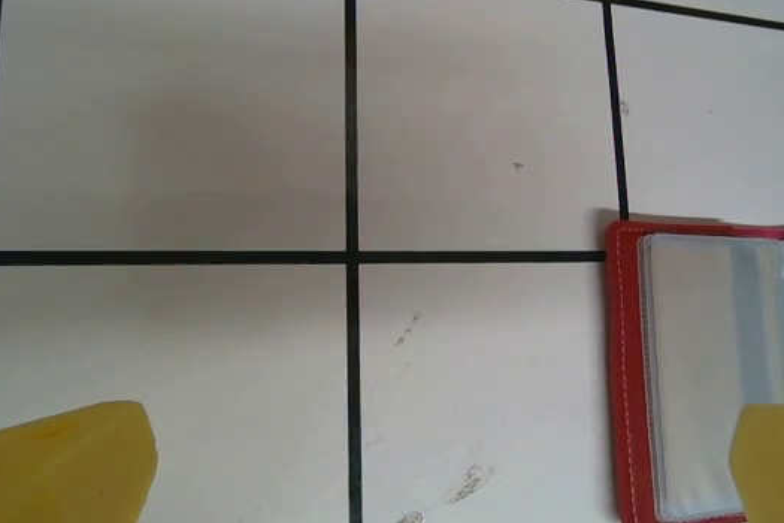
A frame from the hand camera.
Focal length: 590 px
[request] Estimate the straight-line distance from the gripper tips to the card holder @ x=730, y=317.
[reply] 16.0 cm
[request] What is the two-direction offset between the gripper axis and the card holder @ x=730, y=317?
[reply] right: 10.5 cm; down: 5.5 cm
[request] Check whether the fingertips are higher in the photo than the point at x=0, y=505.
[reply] yes
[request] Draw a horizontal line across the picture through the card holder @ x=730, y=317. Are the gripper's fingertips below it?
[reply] yes
